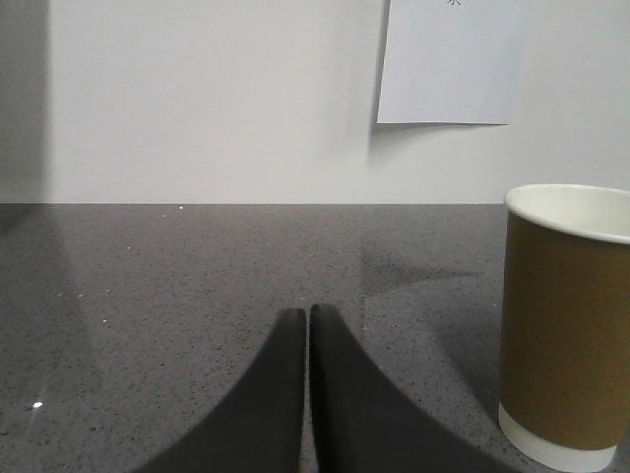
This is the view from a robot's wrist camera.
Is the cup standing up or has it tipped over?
The cup is standing upright.

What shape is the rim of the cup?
Round

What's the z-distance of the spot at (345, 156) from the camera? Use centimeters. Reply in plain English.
About 66.5 centimetres from the camera.

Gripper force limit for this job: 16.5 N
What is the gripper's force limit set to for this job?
16.5 N

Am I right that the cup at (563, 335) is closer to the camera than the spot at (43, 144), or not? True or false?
true

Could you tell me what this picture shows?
A brown and white cup stands on a dark speckled surface in front of a pale wall with a white sheet on it, with dark gripper fingers at the bottom edge.

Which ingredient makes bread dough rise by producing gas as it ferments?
Yeast

